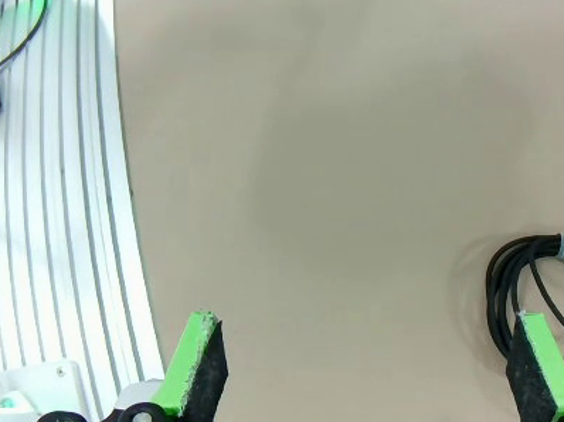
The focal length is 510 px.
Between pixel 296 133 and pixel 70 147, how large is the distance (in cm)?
34.4

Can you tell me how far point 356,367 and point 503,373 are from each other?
0.374 ft

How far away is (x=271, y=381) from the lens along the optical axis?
1.218 feet

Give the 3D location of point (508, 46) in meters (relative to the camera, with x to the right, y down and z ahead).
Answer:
(0.215, -0.160, 0.444)

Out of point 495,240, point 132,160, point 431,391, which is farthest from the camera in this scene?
point 132,160

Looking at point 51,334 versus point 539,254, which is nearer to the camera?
point 539,254

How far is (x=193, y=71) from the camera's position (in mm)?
465

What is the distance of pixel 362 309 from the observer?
1.252 ft

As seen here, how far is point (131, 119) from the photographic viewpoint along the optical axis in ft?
1.50

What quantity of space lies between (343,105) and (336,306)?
173 millimetres

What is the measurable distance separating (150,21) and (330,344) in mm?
359

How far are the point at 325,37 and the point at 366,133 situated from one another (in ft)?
0.36

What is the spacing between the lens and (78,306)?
0.55m

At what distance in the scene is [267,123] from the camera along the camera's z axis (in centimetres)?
43.9

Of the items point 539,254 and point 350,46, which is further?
point 350,46

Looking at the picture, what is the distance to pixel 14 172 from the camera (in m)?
0.62

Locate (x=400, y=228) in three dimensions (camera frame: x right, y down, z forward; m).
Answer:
(0.093, 0.014, 0.398)

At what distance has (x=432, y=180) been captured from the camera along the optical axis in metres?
0.41

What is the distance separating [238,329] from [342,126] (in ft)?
0.62

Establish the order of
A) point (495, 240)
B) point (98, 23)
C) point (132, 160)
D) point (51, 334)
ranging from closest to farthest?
point (495, 240), point (132, 160), point (51, 334), point (98, 23)

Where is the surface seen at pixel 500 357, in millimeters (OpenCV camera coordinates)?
(165, 114, 357)

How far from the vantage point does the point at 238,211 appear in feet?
1.37

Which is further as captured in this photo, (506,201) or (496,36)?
(496,36)
